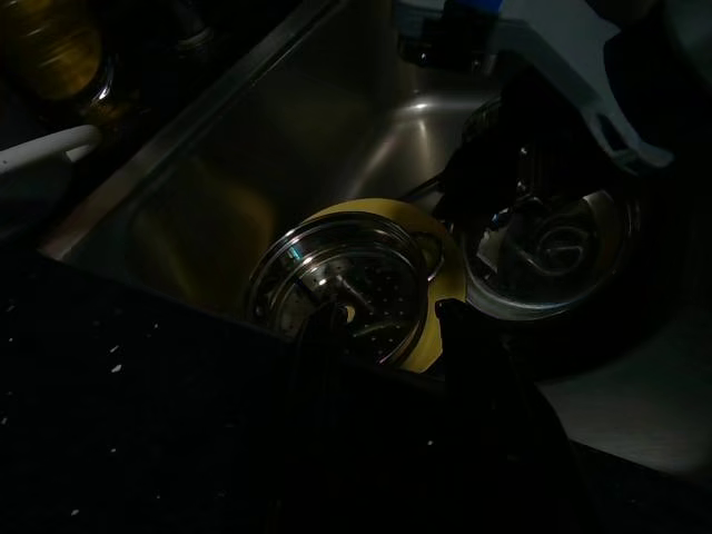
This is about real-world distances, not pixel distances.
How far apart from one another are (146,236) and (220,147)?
11.4 centimetres

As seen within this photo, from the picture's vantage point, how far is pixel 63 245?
0.995ft

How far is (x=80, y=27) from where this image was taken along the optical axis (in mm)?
372

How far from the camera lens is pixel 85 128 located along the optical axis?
302 millimetres

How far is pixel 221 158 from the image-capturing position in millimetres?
417

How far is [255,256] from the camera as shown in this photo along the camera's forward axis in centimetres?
46.5

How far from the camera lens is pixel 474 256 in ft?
1.363

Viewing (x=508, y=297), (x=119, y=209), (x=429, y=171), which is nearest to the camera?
(x=119, y=209)

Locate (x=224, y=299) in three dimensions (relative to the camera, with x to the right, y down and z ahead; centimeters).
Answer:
(-12.9, 3.5, 43.1)

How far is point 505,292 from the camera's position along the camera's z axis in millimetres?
400

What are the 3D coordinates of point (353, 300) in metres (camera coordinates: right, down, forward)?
(-0.005, 0.034, 0.402)

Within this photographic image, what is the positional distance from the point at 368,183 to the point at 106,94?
0.994 ft

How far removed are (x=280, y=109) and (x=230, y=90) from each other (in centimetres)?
5.8

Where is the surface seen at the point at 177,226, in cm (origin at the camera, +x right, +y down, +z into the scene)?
(-15.2, -3.0, 37.8)

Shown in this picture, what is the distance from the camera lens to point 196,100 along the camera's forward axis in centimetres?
41.0

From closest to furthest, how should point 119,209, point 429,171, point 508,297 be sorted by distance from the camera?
point 119,209
point 508,297
point 429,171

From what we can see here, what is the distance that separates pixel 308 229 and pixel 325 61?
0.701 feet

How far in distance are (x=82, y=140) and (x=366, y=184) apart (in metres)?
0.341

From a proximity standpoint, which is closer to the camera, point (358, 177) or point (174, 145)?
point (174, 145)

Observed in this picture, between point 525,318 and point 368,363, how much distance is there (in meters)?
0.254

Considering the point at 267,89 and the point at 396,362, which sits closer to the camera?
the point at 396,362

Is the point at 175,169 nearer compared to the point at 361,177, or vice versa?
the point at 175,169

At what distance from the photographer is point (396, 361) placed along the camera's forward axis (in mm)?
345
